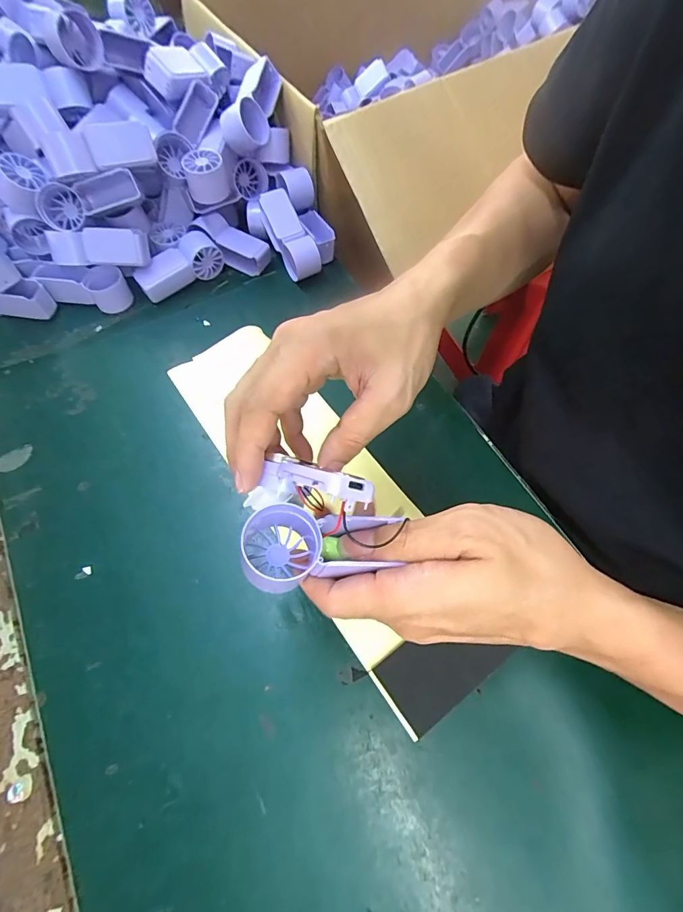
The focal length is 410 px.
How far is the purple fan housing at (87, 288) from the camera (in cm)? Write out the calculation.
Edges: (31, 278), (127, 283)
Physical span: about 10.2 cm
Span in pixels = sqrt((127 - 31)^2 + (283 - 278)^2) = 96 px
Depth = focal length * physical span / span in pixels = 410 * 10.2 / 96 = 43.6 cm
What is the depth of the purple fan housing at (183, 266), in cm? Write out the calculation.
Edges: (145, 294), (217, 245)
Physical span: about 9.5 cm
Span in pixels = sqrt((217 - 145)^2 + (294 - 245)^2) = 87 px
Depth = focal length * physical span / span in pixels = 410 * 9.5 / 87 = 44.8 cm
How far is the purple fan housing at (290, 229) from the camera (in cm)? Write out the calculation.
Edges: (266, 192), (312, 275)
Physical span: about 10.5 cm
Span in pixels = sqrt((312 - 266)^2 + (275 - 192)^2) = 95 px
Depth = focal length * physical span / span in pixels = 410 * 10.5 / 95 = 45.3 cm
